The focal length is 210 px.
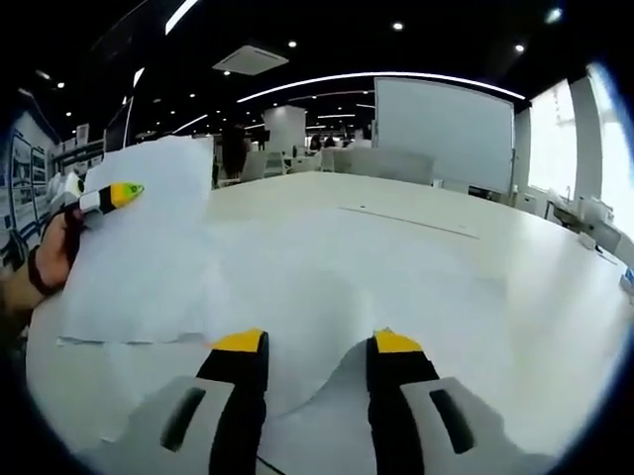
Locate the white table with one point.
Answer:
[515, 327]

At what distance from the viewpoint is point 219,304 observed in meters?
0.151

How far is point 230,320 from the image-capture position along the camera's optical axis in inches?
5.35

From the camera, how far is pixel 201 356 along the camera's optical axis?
10.2 cm

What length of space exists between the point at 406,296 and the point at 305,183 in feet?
2.014

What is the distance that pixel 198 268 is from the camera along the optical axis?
0.197 metres

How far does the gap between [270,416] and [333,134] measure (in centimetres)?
525.9

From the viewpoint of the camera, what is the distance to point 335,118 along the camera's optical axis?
444.0 centimetres

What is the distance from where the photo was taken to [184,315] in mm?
133

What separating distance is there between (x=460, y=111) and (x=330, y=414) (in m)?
1.383

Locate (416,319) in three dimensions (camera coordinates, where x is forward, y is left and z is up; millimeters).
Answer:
(138, -75, -60)

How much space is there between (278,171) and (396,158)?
2.593 metres

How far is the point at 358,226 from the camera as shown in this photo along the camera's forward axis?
0.323 m

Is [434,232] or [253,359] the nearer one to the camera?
[253,359]

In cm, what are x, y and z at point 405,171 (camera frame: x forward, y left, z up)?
(93.2, -43.7, 34.2)

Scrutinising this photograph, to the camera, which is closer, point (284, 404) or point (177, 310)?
point (284, 404)

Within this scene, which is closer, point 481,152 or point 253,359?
point 253,359

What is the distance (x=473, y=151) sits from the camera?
2.890 feet

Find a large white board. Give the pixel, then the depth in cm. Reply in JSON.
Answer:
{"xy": [451, 134], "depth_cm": 90.1}
